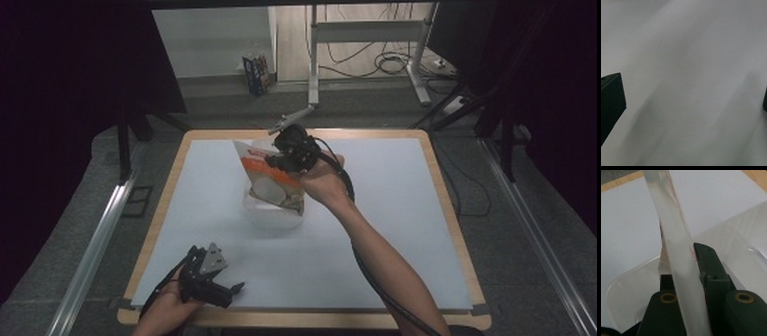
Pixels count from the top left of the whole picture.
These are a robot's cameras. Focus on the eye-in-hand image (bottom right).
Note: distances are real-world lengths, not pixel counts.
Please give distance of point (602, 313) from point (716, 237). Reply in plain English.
Around 6.9 inches, point to point.

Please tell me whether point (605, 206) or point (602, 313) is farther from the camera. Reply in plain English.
Probably point (605, 206).

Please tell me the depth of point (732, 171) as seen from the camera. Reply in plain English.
About 16.8 inches from the camera.

